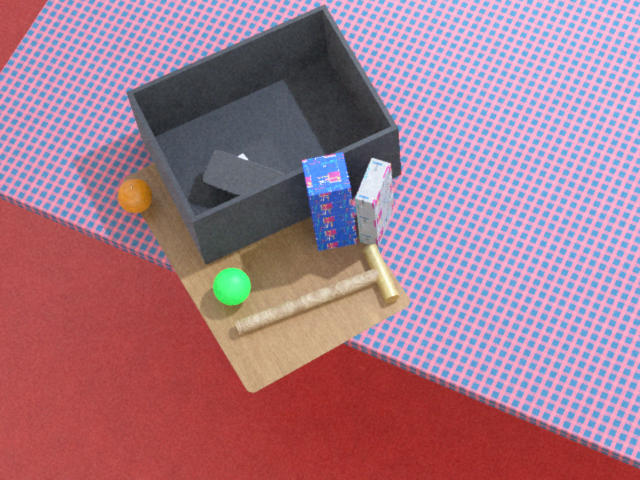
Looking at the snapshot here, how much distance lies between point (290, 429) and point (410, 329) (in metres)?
0.84

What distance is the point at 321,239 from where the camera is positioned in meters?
3.04

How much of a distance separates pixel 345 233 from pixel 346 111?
11.27 inches

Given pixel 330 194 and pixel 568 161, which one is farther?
pixel 568 161

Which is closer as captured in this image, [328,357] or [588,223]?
[588,223]

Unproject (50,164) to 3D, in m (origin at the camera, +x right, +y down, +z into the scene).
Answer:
(-0.510, -0.143, 3.204)

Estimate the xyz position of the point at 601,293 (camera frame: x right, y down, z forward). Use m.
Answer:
(0.499, 0.095, 3.000)

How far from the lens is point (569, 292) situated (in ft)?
9.86

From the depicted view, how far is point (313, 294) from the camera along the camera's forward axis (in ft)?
9.88

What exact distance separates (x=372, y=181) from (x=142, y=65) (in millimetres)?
606

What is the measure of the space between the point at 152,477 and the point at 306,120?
0.98 m

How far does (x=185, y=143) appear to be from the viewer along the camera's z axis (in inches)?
125.92

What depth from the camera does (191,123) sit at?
10.555 ft

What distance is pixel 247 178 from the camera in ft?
10.16

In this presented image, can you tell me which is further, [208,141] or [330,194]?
[208,141]

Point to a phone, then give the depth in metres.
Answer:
[236,174], 3.099 metres

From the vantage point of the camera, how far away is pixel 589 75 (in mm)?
3203

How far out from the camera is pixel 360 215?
2981 millimetres

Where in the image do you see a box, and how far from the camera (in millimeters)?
(330, 201), 2919 millimeters
